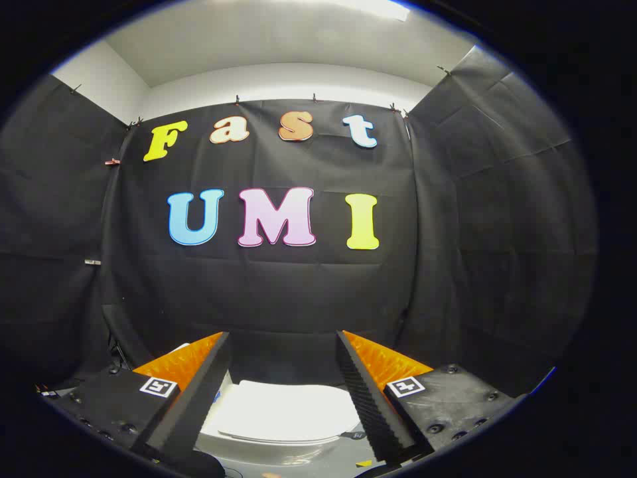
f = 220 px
What's the camera depth reading for pixel (355, 142)?
A: 320 centimetres
B: 111 centimetres
C: 189 centimetres

B

What's the z-distance of pixel (308, 182) from the camera?
A: 102 centimetres
B: 49 centimetres

A

Calculate the distance from pixel (308, 182) to pixel (131, 283).
A: 238 centimetres
B: 114 centimetres

B

depth from camera for pixel (451, 320)
A: 81 centimetres
B: 40 centimetres

A

I'd like the distance from the camera to pixel (303, 141).
A: 107 centimetres
B: 158 centimetres

A

